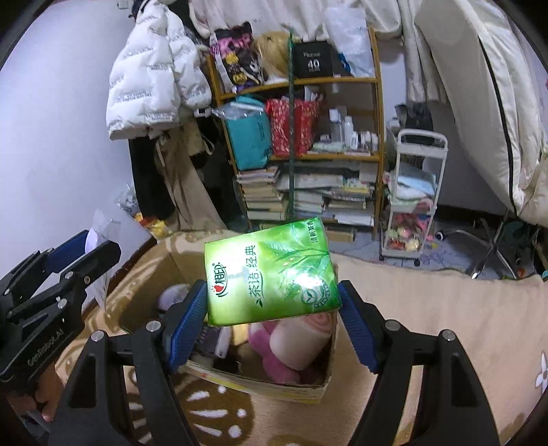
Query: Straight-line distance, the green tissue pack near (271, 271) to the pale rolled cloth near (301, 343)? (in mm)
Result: 112 millimeters
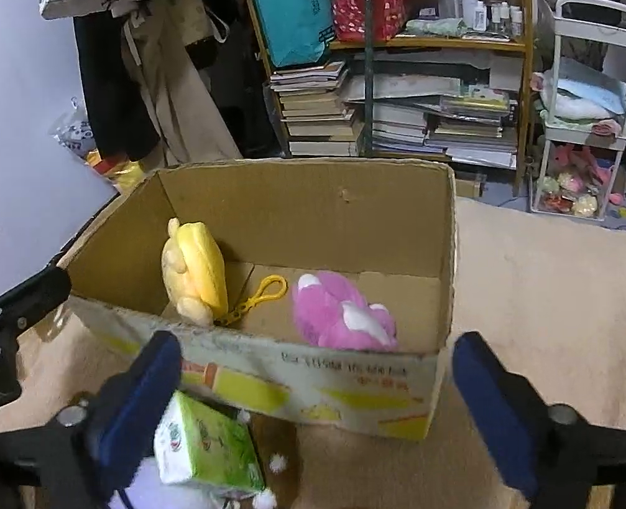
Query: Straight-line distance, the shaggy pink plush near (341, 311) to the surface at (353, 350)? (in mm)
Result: 78 millimeters
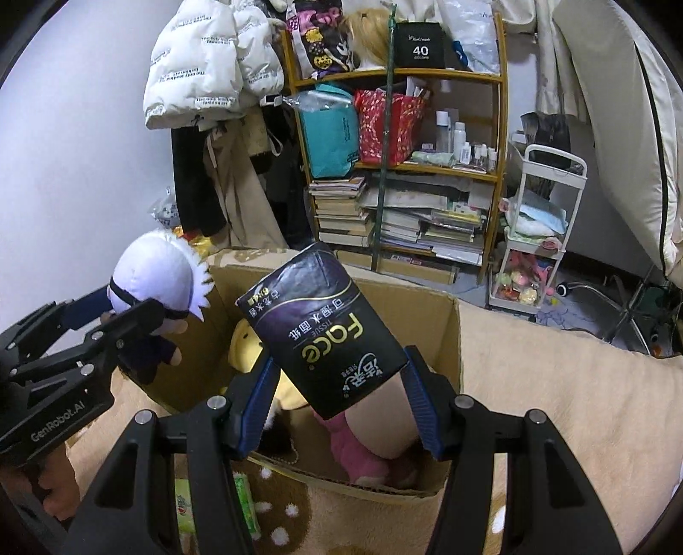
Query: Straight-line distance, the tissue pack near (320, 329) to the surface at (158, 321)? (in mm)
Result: 102 millimeters
